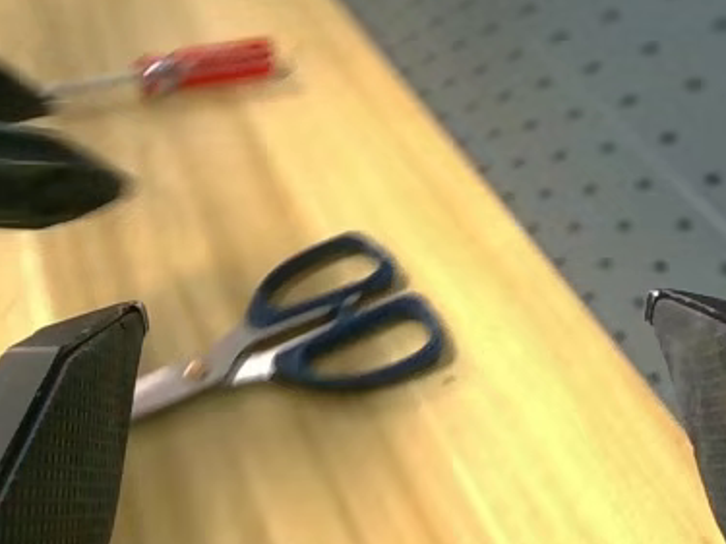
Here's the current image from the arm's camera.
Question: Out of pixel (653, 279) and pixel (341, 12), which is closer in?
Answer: Pixel (653, 279).

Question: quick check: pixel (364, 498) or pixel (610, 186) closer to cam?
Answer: Pixel (364, 498).

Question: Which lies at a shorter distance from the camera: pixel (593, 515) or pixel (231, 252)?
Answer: Pixel (593, 515).

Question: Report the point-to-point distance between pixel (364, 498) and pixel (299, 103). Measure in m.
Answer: 0.243 metres.

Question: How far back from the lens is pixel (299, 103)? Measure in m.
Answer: 0.441 metres.

